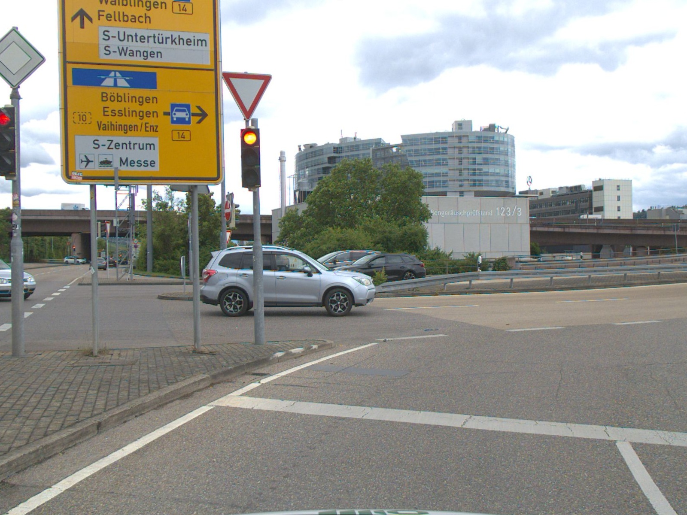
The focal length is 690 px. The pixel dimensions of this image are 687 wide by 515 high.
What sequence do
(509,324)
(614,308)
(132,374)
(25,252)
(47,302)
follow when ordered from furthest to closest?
(47,302), (614,308), (509,324), (25,252), (132,374)

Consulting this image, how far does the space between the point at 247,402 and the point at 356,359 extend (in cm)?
324

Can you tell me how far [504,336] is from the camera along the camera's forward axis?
13217 millimetres

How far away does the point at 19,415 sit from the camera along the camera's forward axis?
5.85 meters

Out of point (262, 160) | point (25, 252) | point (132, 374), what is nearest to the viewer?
point (132, 374)

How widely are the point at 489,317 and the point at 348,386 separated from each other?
31.4ft

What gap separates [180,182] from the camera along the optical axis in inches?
398

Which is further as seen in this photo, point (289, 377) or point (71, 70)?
point (71, 70)

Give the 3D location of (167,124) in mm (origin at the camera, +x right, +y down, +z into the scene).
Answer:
(-2565, -1845, 10074)

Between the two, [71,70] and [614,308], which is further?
[614,308]

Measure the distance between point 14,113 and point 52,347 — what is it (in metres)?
4.12

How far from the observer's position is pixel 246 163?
1090cm

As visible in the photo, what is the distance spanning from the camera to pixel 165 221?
63.8m

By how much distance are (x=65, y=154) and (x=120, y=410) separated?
15.7ft

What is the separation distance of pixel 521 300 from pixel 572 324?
7338mm

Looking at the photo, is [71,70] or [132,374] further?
[71,70]

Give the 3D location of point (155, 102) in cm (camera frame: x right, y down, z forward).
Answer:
(-272, -214, 1000)

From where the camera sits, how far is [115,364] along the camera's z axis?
889 centimetres

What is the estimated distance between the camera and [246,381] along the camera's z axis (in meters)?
8.22

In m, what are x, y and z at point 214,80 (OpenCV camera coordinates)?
(-1.91, -2.50, 10.27)

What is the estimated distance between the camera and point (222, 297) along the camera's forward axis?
17478 mm

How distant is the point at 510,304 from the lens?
20.8 m

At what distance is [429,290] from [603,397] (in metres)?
18.8
